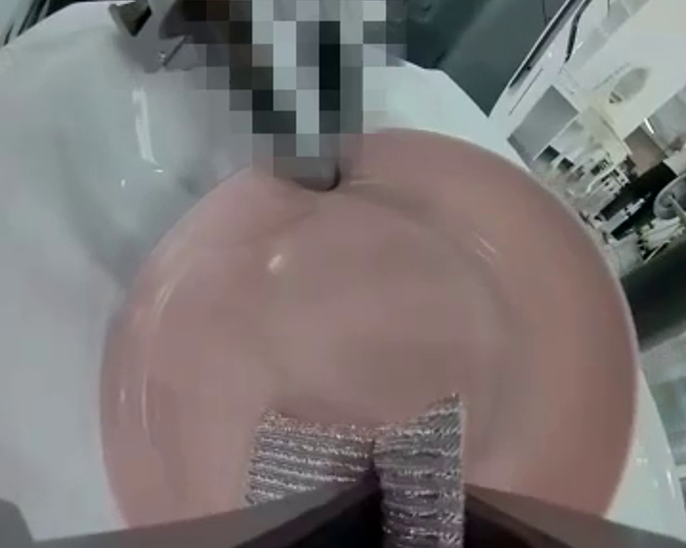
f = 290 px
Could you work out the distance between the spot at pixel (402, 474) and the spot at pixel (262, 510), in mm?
Around 43 millimetres.
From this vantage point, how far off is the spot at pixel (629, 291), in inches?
3.6 inches, roughly.
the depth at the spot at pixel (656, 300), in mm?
Close to 78 millimetres.
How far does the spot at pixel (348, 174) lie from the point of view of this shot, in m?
Depth: 0.173 metres.
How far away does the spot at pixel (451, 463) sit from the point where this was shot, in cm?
The depth is 6.3 centimetres.
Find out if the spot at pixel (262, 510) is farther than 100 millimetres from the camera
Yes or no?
No.
